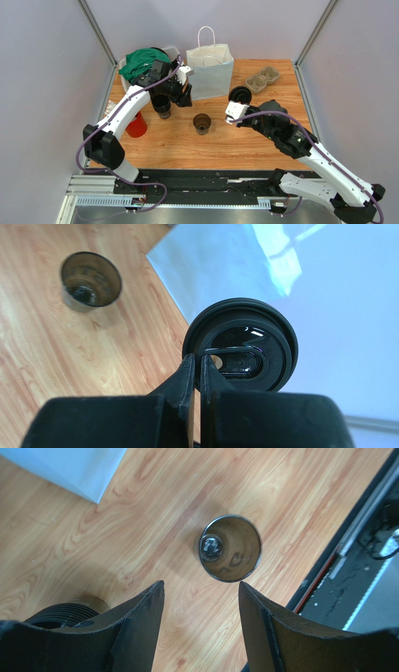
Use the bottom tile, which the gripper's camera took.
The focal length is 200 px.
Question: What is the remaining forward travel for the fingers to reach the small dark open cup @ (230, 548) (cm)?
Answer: 16.2 cm

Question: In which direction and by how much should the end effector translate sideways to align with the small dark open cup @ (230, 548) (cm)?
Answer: Right by 4.9 cm

